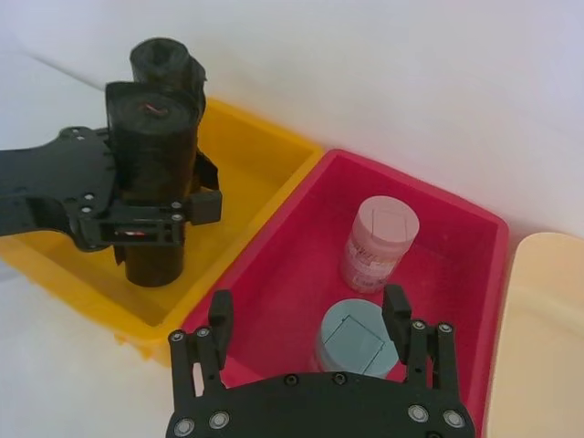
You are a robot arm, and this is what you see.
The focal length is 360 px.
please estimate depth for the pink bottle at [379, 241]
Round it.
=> About 11 in.
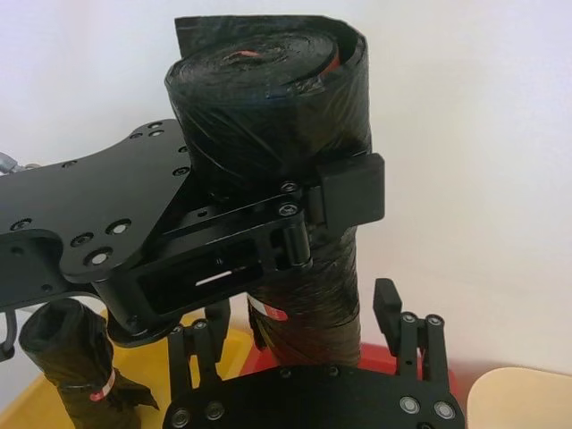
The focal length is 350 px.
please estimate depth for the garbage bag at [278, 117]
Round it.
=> About 3 in.
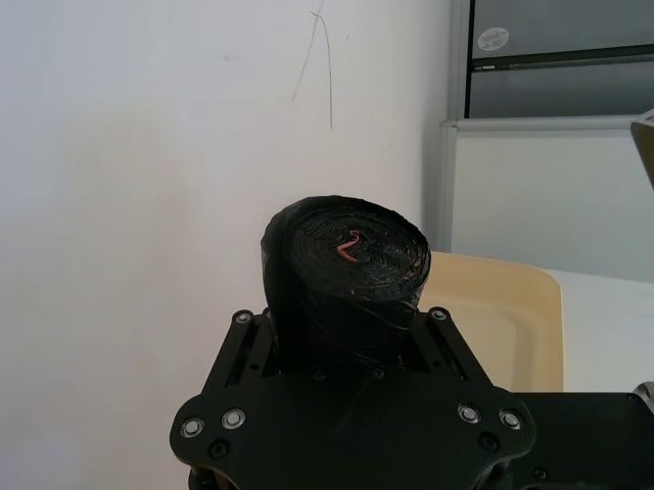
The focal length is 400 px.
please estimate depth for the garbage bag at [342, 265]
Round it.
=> About 5 in.
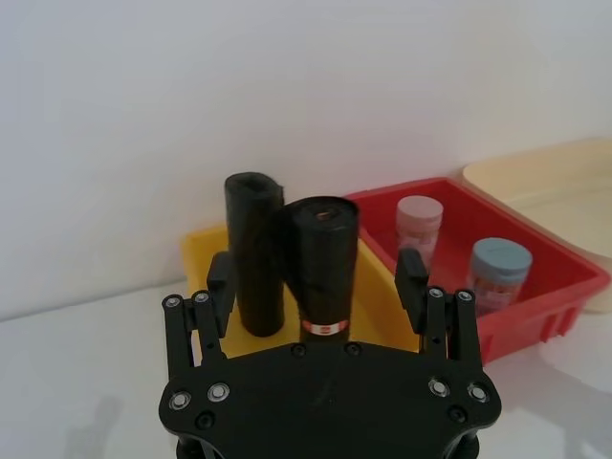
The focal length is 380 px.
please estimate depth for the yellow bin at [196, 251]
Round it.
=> About 16 in.
